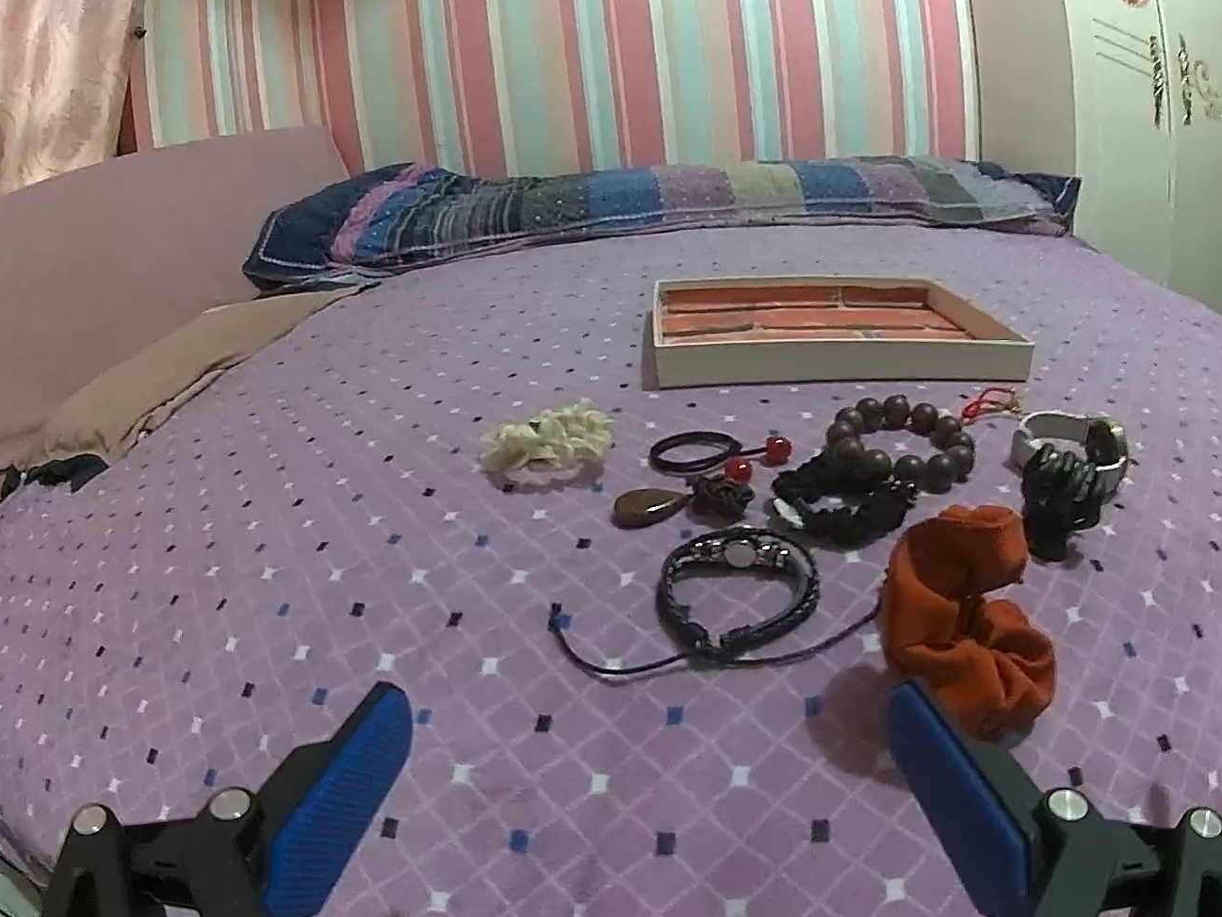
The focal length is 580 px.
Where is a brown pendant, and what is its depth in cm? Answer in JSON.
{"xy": [650, 508], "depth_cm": 29.9}
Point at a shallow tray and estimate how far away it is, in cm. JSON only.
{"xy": [835, 362], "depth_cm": 42.0}
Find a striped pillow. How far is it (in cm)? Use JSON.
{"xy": [646, 200], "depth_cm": 116.4}
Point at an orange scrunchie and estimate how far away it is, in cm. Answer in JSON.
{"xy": [963, 628], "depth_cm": 17.7}
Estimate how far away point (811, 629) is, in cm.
22.7
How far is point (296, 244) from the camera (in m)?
1.216
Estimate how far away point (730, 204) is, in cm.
115.3
